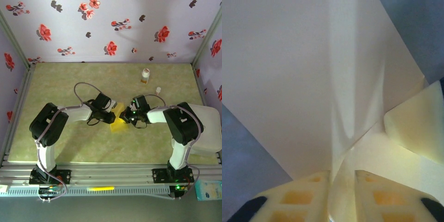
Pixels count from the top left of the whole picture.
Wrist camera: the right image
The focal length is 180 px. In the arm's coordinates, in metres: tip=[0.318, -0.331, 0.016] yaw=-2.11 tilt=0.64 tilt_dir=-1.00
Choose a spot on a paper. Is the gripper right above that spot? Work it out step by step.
Paper: pixel (285, 78)
Going straight down, the gripper lands at: (341, 166)
Offset right in the picture ≈ -0.029 m
Offset up in the picture ≈ 0.045 m
Picture right, in the arm's axes = (cos(yaw), sin(yaw)) = (cos(-2.11), sin(-2.11)) = (-0.513, -0.858)
Picture up, in the arm's axes = (-sin(yaw), cos(yaw)) = (0.858, -0.513)
Move = offset right × picture right + offset up × picture up = -0.029 × (-0.513, -0.858) + 0.045 × (0.858, -0.513) = (0.053, 0.002) m
New position = tip + move = (0.318, -0.331) + (0.053, 0.002) = (0.371, -0.329) m
Distance to move = √(0.053² + 0.002²) = 0.053 m
Lined up (within 0.02 m)? 0.053 ≥ 0.02, so no
